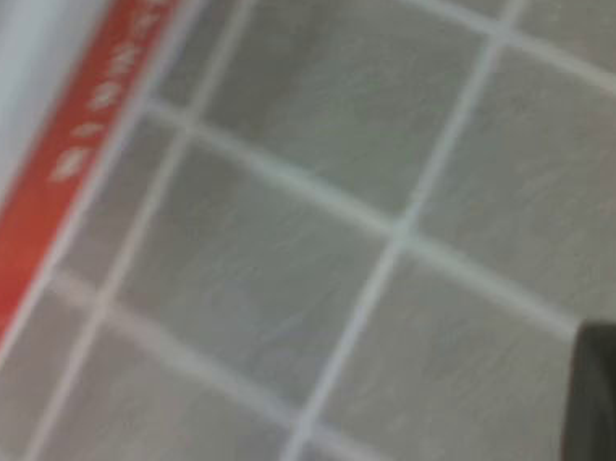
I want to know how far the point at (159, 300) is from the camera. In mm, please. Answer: 192mm
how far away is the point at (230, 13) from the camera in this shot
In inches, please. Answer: 7.4in
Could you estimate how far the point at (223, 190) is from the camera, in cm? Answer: 18.8cm
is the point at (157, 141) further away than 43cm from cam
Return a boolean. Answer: False
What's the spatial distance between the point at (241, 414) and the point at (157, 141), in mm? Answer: 56mm
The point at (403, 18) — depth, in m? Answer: 0.178m
